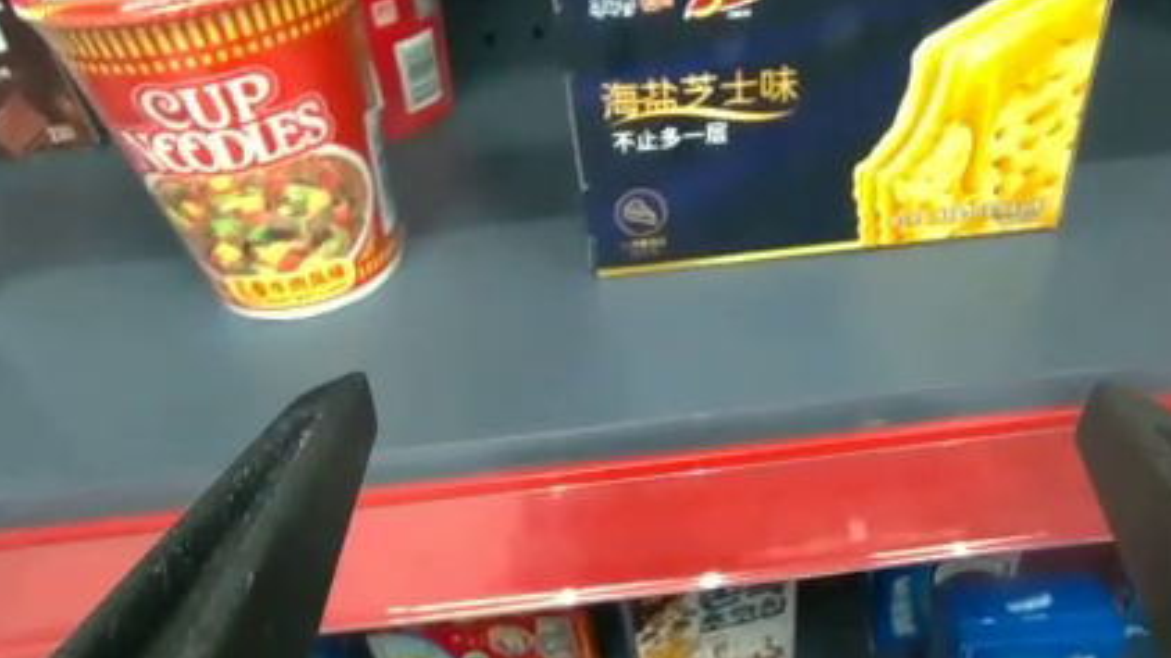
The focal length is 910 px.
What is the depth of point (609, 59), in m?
0.26
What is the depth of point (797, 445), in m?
0.24
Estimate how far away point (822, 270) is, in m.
0.30
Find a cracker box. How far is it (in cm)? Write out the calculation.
Pixel: (831, 98)
Opposite edges: (573, 113), (1083, 113)
Apparent size = 1083 − 573 = 510 px
Real size ≈ 16.1 cm
Depth = focal length × real size ÷ apparent size = 910 × 16.1 ÷ 510 = 28.7 cm
